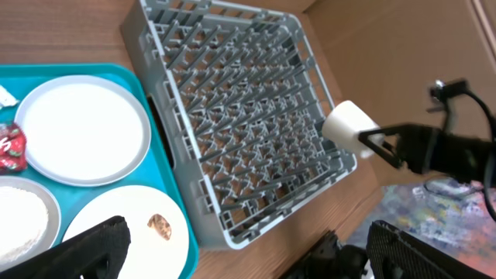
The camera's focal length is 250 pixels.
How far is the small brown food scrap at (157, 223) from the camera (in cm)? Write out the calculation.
True size ≈ 4.3 cm
Edge pixels: (151, 218), (170, 233)
Apparent size = √((170 - 151)² + (233 - 218)²) = 24 px
Depth = focal length × true size / apparent size = 250 × 4.3 / 24 = 44.8 cm
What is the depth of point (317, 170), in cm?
74.3
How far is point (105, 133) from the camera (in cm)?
42.8
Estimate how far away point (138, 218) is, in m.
0.419
